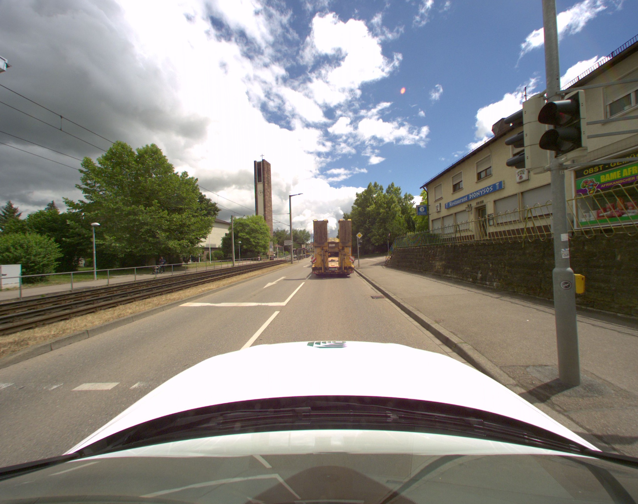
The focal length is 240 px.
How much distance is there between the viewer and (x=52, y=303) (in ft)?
29.5

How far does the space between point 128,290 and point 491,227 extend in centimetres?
2150

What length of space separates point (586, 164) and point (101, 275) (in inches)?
1148

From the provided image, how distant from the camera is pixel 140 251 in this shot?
27.0 m

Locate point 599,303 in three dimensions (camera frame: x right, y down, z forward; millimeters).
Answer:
(5498, 1029, 4754)

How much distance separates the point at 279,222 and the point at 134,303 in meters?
26.2

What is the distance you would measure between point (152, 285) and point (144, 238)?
14.1m

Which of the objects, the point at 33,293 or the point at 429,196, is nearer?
the point at 33,293

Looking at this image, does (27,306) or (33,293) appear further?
(33,293)

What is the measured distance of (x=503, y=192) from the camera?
14.3m

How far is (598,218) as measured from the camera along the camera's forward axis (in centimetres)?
926

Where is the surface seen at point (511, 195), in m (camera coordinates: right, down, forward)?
(10.98, -3.17, 13.95)

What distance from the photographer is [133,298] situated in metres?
9.06

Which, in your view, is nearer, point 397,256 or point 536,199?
point 536,199

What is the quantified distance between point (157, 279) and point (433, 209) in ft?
80.9

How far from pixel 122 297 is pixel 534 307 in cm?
1426

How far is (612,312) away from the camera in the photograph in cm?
456

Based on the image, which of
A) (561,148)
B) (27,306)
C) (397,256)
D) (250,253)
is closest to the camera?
(561,148)

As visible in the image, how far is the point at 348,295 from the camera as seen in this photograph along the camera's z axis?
8.48m

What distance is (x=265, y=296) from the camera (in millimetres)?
8456

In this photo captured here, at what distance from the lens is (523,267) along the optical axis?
6.68 m

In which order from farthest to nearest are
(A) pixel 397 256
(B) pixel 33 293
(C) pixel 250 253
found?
(C) pixel 250 253
(A) pixel 397 256
(B) pixel 33 293

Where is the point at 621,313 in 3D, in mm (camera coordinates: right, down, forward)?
(5510, 1142, 4408)
